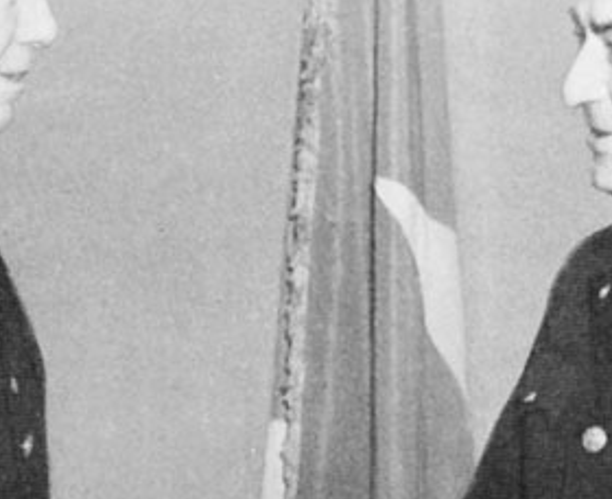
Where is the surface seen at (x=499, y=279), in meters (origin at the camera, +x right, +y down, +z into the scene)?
(0.25, 0.04, 2.25)

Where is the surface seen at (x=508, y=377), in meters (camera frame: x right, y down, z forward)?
(0.27, 0.17, 2.24)

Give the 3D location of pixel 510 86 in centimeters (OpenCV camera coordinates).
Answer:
(27, -21, 224)

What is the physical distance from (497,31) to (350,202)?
0.97 ft

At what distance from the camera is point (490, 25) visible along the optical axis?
2.26m

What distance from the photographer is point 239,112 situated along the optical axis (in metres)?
2.34

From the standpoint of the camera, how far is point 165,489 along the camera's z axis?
7.41ft

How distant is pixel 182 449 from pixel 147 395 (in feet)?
0.29

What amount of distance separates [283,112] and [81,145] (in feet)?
0.91

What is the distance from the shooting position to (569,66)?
2.19 metres

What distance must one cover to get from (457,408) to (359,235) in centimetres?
27

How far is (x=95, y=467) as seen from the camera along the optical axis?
2244 mm

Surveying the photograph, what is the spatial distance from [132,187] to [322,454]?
0.44 metres

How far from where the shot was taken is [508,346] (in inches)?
88.2

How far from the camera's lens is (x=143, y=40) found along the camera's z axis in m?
2.32

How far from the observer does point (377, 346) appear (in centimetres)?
229

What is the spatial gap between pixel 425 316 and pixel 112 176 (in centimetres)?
46

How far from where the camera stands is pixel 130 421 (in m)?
2.27
